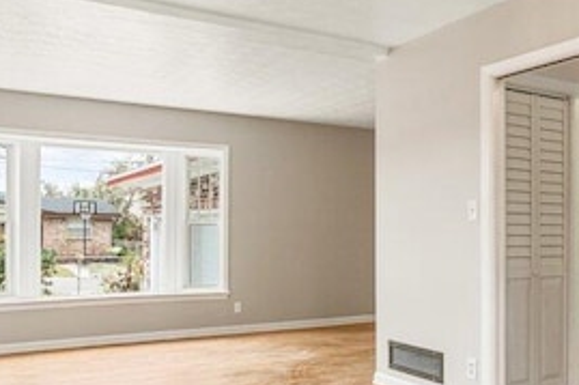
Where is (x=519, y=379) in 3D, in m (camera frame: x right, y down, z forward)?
(1.46, 1.20, 4.19)

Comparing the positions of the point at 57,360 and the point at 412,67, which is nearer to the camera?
the point at 412,67

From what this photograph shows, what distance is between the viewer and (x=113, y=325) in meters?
7.40

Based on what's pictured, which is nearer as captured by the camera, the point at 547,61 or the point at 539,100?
the point at 547,61

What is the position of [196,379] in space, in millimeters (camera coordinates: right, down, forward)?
(-655, 1413, 5459)

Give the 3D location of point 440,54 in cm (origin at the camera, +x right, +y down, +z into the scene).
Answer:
(99, -91, 444)

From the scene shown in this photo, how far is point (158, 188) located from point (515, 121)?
15.3 ft

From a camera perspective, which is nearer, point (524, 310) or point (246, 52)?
point (524, 310)

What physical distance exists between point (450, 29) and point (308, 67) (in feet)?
4.98

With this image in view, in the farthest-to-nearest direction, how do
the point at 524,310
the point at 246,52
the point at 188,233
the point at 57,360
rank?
the point at 188,233
the point at 57,360
the point at 246,52
the point at 524,310

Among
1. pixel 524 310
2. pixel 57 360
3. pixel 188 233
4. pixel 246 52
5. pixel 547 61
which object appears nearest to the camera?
pixel 547 61

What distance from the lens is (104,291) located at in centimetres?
755

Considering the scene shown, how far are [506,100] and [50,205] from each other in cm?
489

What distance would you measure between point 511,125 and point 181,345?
4.27 m

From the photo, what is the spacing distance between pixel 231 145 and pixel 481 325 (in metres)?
4.52

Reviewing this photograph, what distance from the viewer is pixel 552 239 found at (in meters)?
4.36

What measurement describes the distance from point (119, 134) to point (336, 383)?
146 inches

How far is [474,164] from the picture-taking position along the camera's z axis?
13.4 ft

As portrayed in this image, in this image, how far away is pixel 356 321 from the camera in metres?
8.45

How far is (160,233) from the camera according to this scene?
7893mm

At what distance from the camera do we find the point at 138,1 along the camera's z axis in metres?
4.22

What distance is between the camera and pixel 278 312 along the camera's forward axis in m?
8.11

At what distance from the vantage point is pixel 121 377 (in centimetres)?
567
